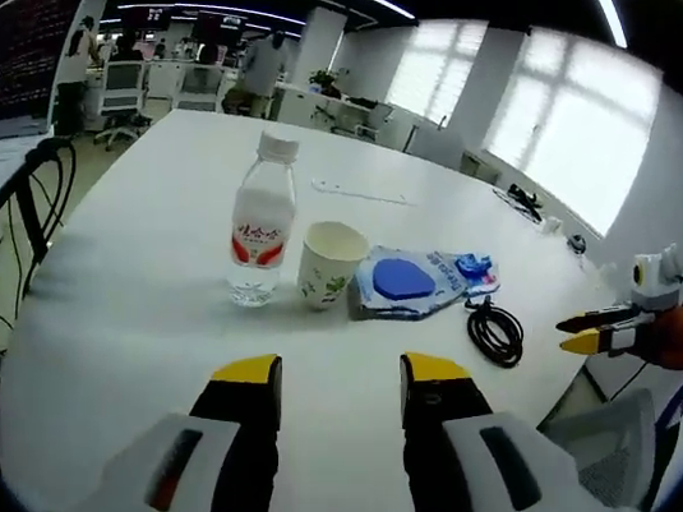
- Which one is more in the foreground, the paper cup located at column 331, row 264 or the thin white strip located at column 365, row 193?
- The paper cup
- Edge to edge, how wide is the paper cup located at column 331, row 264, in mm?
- 57 mm
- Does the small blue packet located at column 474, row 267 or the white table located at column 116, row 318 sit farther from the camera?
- The small blue packet
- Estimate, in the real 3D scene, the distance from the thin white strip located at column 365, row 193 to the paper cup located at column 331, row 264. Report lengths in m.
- 0.419 m
